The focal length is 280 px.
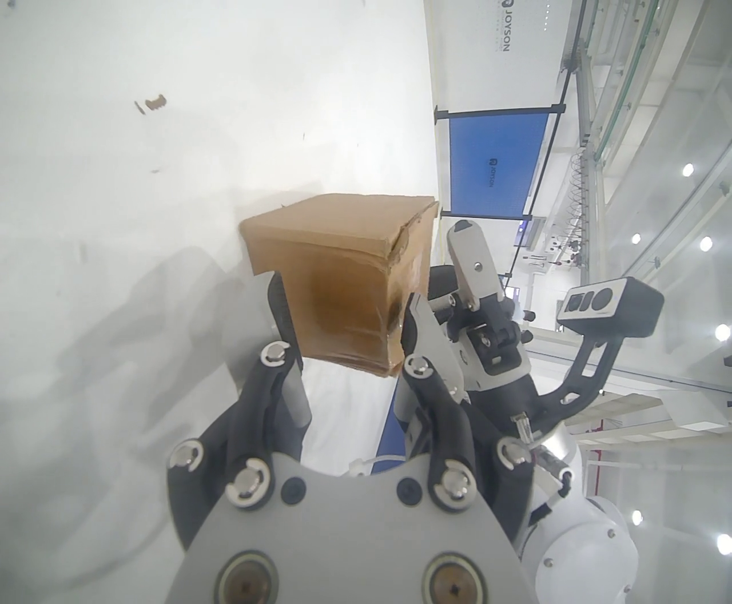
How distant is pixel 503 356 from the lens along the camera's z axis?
185mm

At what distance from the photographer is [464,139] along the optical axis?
9.250 feet

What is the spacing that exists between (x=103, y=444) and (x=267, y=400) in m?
0.074

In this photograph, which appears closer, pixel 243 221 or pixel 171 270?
pixel 171 270

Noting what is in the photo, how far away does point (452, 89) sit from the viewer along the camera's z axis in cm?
247.9

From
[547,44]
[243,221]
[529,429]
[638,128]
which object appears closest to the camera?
[243,221]

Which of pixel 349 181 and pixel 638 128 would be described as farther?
pixel 638 128

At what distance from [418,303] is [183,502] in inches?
4.22

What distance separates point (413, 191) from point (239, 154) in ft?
1.095

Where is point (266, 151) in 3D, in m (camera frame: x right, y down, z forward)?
(-0.047, -0.080, 0.143)

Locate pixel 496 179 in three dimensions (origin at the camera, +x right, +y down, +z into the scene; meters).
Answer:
(1.601, -1.381, 3.051)

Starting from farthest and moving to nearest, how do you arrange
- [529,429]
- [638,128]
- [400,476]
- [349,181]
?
[638,128], [349,181], [529,429], [400,476]

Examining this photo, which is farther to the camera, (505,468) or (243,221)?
(243,221)

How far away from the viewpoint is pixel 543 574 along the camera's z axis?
0.158 metres

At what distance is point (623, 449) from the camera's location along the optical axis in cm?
451.7

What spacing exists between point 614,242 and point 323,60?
654.9cm

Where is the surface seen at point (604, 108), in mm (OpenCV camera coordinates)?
(3942, -3064, 3957)

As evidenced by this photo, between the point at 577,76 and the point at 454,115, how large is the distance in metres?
3.222

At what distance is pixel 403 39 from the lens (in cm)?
27.9

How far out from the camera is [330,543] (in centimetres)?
5.1

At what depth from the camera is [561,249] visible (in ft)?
17.836

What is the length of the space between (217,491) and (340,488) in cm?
3.3

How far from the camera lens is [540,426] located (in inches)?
7.34
